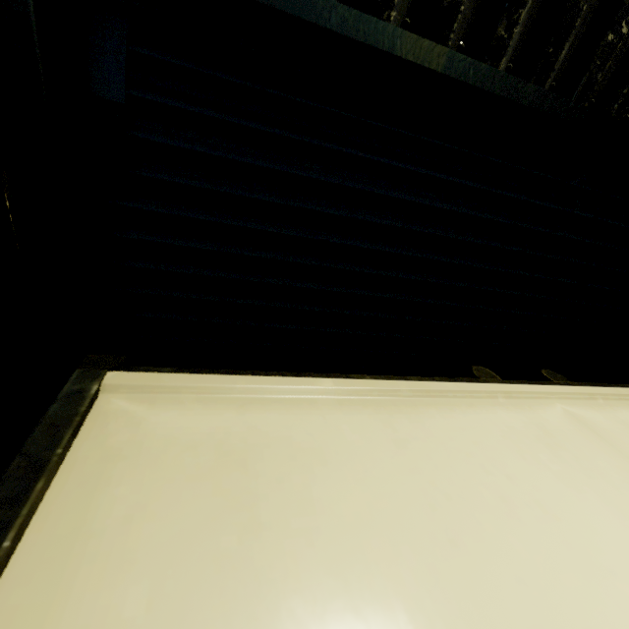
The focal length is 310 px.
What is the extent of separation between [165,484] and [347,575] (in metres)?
0.31

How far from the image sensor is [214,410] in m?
0.68

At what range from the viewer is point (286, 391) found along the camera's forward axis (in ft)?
2.52

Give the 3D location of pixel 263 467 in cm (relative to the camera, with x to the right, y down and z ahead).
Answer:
(-9, 28, 58)

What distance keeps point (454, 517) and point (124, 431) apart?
0.62 meters

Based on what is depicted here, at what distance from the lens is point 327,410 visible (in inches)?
29.8

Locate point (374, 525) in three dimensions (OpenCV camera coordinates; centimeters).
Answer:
(10, 35, 52)

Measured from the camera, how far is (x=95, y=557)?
406 millimetres

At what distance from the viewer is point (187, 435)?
0.60m

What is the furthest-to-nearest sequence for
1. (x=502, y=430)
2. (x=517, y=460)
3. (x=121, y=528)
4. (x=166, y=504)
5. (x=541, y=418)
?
1. (x=541, y=418)
2. (x=502, y=430)
3. (x=517, y=460)
4. (x=166, y=504)
5. (x=121, y=528)

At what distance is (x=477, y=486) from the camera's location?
64cm

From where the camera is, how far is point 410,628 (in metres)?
0.41

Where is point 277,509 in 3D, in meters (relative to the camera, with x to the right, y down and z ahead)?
(-0.06, 0.32, 0.51)

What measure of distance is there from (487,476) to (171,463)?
0.64 m

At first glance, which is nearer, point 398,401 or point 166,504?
point 166,504

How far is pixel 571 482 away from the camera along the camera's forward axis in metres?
0.72

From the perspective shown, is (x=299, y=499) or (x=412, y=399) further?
(x=412, y=399)

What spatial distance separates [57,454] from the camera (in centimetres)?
49

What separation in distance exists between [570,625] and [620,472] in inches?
20.4

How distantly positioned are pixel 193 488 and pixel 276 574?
18cm

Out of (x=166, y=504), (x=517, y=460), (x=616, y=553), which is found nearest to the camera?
(x=166, y=504)

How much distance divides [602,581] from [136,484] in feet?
2.57

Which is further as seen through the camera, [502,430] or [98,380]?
[502,430]
